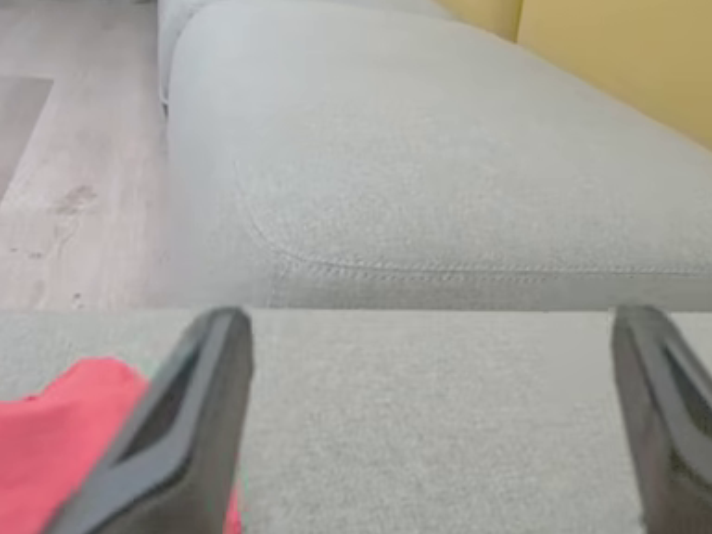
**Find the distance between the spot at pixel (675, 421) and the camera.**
I'd estimate 90 mm.

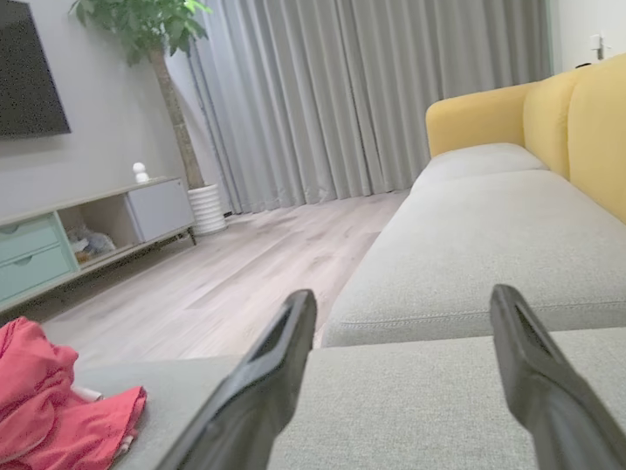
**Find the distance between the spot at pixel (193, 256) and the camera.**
I'd estimate 2979 mm.

